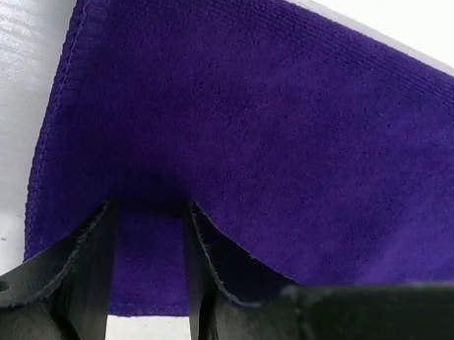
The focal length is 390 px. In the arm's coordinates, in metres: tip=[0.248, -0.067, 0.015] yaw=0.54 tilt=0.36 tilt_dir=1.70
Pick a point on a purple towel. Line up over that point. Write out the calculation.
Purple towel: at (328, 149)
Where the gripper would land: (149, 201)
Offset right in the picture ≈ 0.070 m
Offset up in the picture ≈ 0.018 m
Picture right, in the arm's axes = (cos(yaw), sin(yaw)) = (cos(0.54), sin(0.54)) = (0.858, 0.514)
Picture up, in the arm's axes = (-sin(yaw), cos(yaw)) = (-0.514, 0.858)
Move = offset right × picture right + offset up × picture up = 0.070 × (0.858, 0.514) + 0.018 × (-0.514, 0.858) = (0.051, 0.051) m
Target = tip + move = (0.248, -0.067) + (0.051, 0.051) = (0.299, -0.016) m
Length of the move = √(0.051² + 0.051²) = 0.072 m
Lined up already (within 0.02 m)? 0.072 ≥ 0.02, so no
